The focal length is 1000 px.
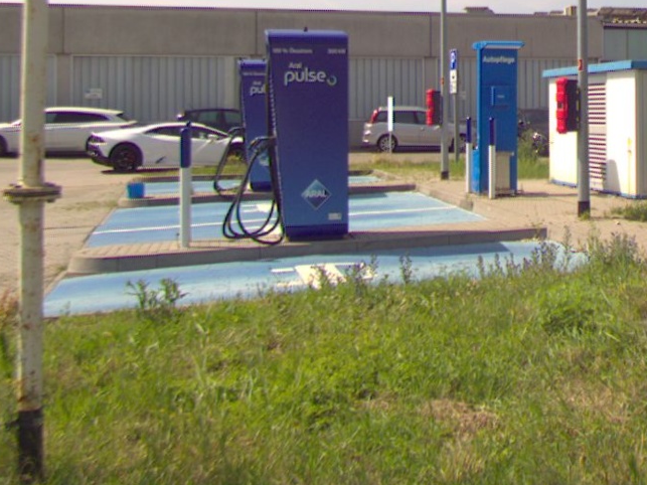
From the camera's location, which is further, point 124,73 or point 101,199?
point 124,73

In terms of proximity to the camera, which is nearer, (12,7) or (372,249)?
(372,249)

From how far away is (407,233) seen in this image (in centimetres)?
1108

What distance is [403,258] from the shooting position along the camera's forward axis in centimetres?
1011

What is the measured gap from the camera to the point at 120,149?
2561 cm

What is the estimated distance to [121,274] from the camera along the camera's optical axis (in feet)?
34.4

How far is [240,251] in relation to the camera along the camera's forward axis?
10802mm

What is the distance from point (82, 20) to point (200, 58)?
381 centimetres

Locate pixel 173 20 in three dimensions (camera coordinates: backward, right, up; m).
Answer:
(-34.11, -4.83, 7.06)

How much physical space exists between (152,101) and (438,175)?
17.4 m

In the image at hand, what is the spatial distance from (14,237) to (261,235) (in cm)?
427

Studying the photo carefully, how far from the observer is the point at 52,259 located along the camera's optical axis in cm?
1208

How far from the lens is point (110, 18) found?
111 ft

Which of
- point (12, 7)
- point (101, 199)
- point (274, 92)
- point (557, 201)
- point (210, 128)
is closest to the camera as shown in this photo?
point (274, 92)

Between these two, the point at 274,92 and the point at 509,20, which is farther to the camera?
the point at 509,20

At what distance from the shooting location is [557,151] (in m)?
16.6

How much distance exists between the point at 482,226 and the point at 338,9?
2449 centimetres

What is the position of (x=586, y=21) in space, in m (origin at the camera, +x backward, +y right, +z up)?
(-11.34, 3.07, 2.47)

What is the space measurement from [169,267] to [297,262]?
1.26 m

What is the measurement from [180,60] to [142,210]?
60.3 feet

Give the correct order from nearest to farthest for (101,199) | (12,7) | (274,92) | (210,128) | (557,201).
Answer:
(274,92)
(557,201)
(101,199)
(210,128)
(12,7)

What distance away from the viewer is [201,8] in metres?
34.1

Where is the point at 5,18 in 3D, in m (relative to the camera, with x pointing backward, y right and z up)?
(-33.72, -9.83, 6.90)
